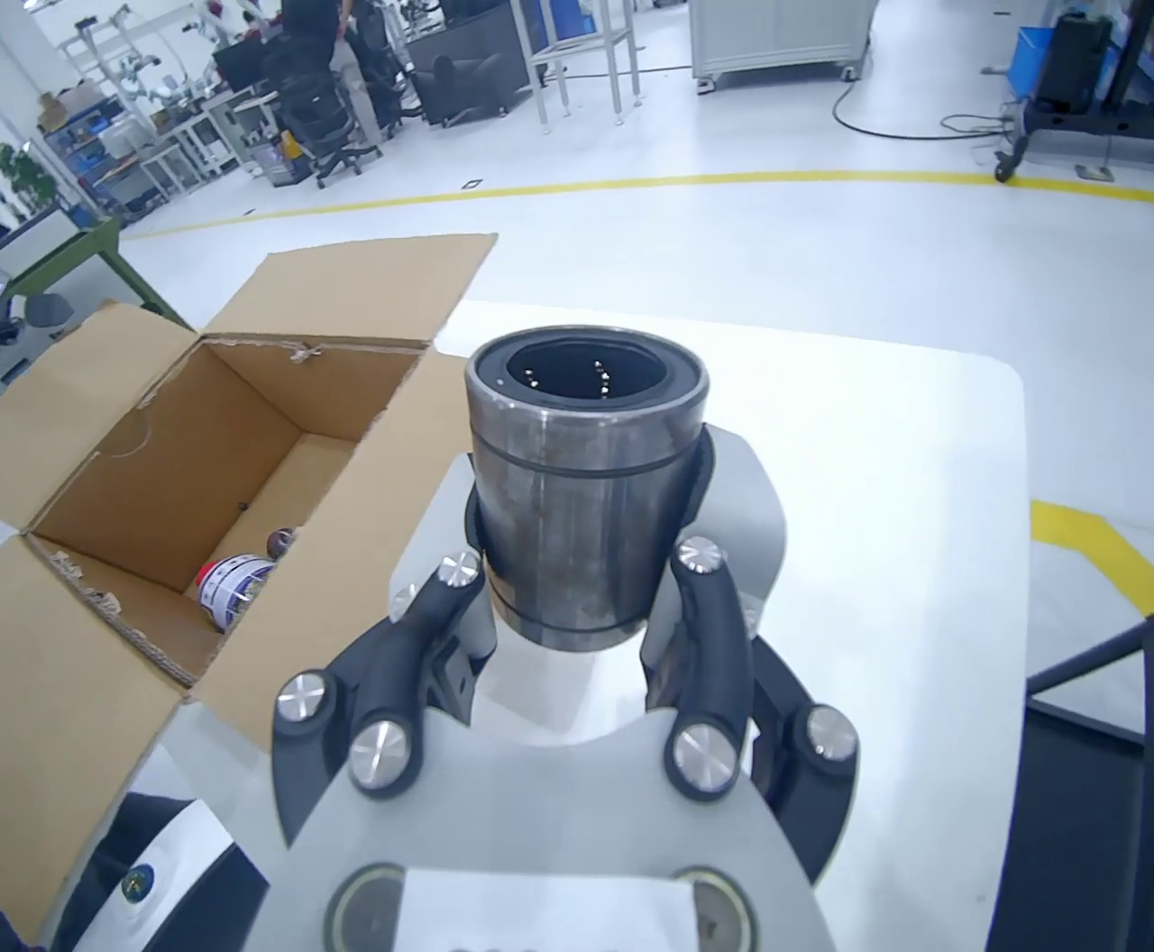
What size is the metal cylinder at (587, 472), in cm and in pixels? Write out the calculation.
Actual size ≈ 8.2 cm
Edges: (587, 327), (587, 650)
Apparent size = 650 - 327 = 323 px
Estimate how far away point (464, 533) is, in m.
0.099
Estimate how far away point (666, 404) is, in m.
0.083
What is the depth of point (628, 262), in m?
1.760
